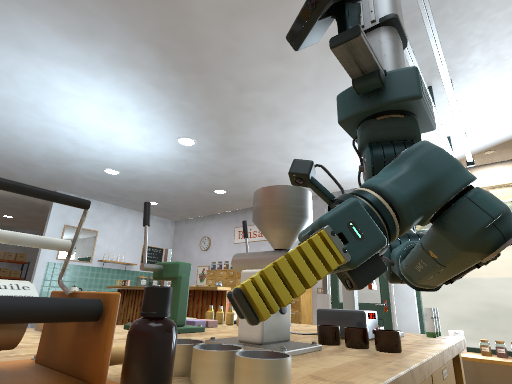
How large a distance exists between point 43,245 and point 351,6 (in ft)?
2.174

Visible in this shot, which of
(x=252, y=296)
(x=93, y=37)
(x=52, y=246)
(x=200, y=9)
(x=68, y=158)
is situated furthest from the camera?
(x=68, y=158)

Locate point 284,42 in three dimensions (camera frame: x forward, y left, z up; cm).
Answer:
(219.3, -19.9, 104.2)

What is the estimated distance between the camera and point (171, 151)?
12.761 ft

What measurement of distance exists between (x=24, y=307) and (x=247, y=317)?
22.1cm

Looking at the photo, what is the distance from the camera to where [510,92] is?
261.1 centimetres

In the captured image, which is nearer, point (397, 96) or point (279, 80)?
point (397, 96)

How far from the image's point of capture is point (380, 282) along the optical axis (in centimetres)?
427.3

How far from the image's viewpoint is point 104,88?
9.028 ft

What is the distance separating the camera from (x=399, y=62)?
0.716 metres

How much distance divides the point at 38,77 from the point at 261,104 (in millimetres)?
1902

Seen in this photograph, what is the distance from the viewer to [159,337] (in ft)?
0.798

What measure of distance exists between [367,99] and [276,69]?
1.929 metres

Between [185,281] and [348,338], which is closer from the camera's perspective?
[348,338]

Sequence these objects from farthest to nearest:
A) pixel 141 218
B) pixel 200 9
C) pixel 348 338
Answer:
pixel 141 218 → pixel 200 9 → pixel 348 338

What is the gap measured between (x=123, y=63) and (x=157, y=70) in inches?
10.03

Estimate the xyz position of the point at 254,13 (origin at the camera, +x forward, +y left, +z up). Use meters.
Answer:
(1.980, 0.009, 1.124)

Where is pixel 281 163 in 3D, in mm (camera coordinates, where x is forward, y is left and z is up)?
(4111, -333, 373)

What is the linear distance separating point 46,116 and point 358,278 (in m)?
3.792

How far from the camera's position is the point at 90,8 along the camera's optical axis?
198.8 cm

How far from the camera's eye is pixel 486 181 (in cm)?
385.3

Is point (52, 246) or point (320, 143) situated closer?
point (52, 246)

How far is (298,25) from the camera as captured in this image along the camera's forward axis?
654mm
